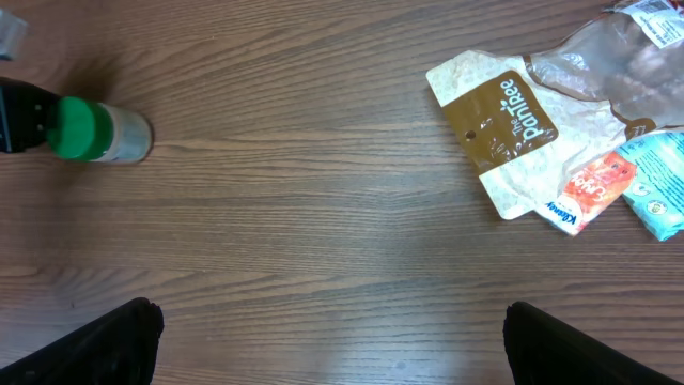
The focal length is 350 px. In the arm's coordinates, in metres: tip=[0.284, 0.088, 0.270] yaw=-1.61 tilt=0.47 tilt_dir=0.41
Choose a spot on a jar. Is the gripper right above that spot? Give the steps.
Jar: at (98, 133)
Going straight down, the gripper lands at: (397, 221)
Gap right in the picture ≈ -0.320 m
Gap up in the picture ≈ 0.095 m
Picture right, in the arm's axes = (cos(yaw), sin(yaw)) = (cos(-1.61), sin(-1.61)) = (-0.039, -0.999)
Picture up, in the arm's axes = (-sin(yaw), cos(yaw)) = (0.999, -0.039)
Move = gap right * picture right + gap up * picture up = -0.320 * (-0.039, -0.999) + 0.095 * (0.999, -0.039) = (0.107, 0.316) m
Goal = tip + move = (0.284, 0.088) + (0.107, 0.316) = (0.391, 0.404) m
Length of the move = sqrt(0.107^2 + 0.316^2) = 0.334 m
Lined up (within 0.02 m)? 0.334 >= 0.02, so no
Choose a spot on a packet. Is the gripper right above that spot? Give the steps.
Packet: at (545, 108)
Going straight down, the gripper lands at: (397, 221)
Gap right in the picture ≈ 0.118 m
Gap up in the picture ≈ 0.098 m
Picture right, in the arm's axes = (cos(yaw), sin(yaw)) = (cos(-1.61), sin(-1.61)) = (-0.039, -0.999)
Picture up, in the arm's axes = (-sin(yaw), cos(yaw)) = (0.999, -0.039)
Move = gap right * picture right + gap up * picture up = 0.118 * (-0.039, -0.999) + 0.098 * (0.999, -0.039) = (0.093, -0.122) m
Goal = tip + move = (0.284, 0.088) + (0.093, -0.122) = (0.377, -0.034) m
Length of the move = sqrt(0.093^2 + (-0.122)^2) = 0.153 m
Lined up (within 0.02 m)? 0.153 >= 0.02, so no
